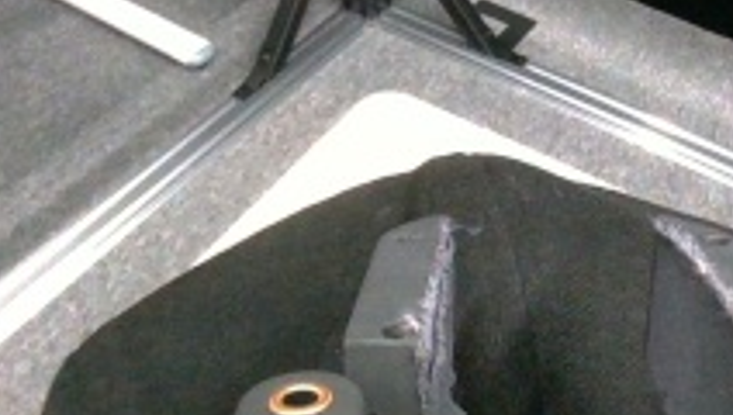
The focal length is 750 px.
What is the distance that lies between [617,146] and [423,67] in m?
0.43

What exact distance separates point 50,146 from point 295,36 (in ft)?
1.62

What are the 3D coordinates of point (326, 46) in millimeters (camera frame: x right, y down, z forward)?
(-75, -335, 1608)

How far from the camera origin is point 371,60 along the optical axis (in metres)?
1.58

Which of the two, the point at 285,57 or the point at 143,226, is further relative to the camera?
the point at 285,57

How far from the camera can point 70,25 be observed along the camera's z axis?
1681 millimetres

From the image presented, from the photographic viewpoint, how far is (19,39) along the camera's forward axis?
5.449ft

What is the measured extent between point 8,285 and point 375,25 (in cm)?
86.2

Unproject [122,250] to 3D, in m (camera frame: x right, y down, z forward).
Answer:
(-0.391, 0.072, 1.300)

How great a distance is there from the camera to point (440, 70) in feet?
5.07

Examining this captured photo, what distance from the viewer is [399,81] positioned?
1531 millimetres

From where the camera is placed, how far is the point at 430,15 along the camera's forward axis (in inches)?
65.46

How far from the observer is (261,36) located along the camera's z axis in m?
1.63

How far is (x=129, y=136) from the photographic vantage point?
1461 millimetres

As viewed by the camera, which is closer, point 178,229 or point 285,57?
point 178,229

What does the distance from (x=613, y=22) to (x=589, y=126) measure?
0.32m
